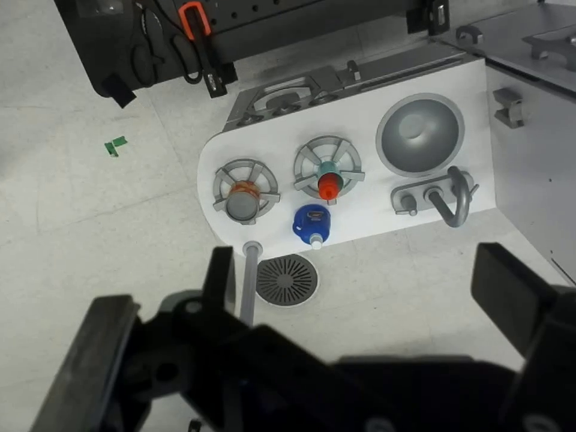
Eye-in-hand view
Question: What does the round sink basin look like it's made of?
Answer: The basin looks like it's made of grey metal.

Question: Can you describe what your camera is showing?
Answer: A white kitchen counter seen from above has two burners with objects on them, a blue container, a round sink and a grey faucet, with dark gripper parts in the foreground.

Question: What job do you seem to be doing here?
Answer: Handling items on a kitchen counter

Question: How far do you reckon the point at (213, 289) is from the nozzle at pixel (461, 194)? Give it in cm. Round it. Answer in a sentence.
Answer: The segment joining the point at (213, 289) and the nozzle at pixel (461, 194) has a length of 77 centimeters.

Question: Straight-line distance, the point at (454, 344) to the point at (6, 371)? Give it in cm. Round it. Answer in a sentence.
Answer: The real-world distance between the point at (454, 344) and the point at (6, 371) is approximately 176 centimeters.

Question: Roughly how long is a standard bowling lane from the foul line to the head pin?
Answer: It is 60 feet, or about 18.3 metres, from the foul line to the head pin.

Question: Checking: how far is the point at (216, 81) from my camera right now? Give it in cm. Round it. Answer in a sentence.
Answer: The range from the camera to the point at (216, 81) is 55 centimeters.

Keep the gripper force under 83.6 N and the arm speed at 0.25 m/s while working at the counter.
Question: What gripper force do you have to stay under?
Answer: I have to stay under 83.6 N.

